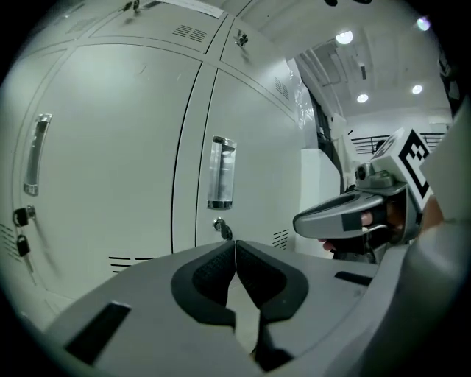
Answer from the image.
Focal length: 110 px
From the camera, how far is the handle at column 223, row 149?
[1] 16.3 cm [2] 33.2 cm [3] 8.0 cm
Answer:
[1]
